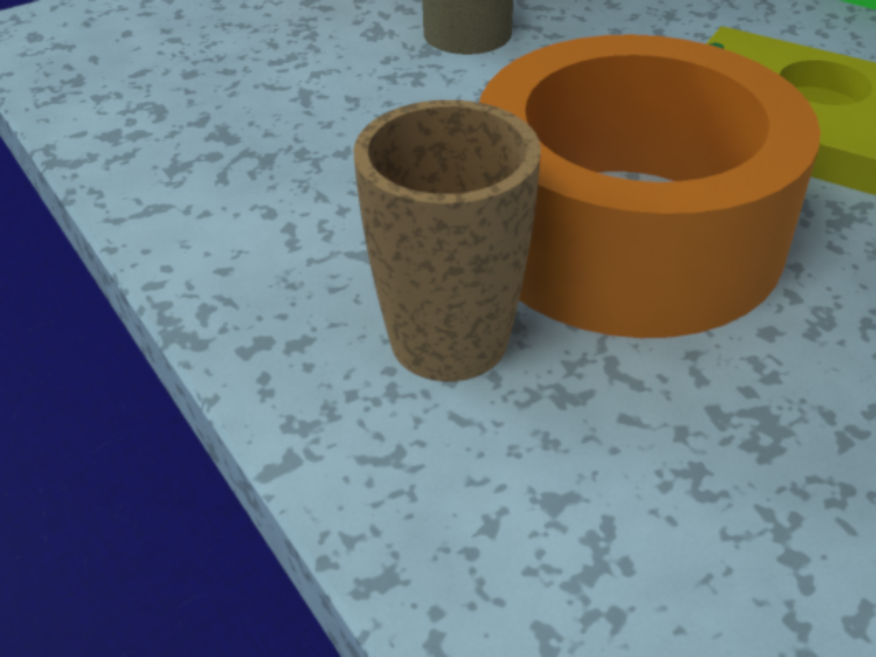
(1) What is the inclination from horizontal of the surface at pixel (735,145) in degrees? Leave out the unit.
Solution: 90
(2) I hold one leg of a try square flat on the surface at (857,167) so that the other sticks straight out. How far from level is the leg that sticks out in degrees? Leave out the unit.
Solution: 0
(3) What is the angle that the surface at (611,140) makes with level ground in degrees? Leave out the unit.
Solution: 90
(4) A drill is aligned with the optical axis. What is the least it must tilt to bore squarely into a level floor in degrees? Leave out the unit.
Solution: 47
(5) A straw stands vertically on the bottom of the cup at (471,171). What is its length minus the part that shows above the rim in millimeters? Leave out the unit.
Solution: 68
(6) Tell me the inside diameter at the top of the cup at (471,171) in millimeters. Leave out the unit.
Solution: 42
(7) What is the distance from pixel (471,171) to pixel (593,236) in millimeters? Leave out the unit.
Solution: 40
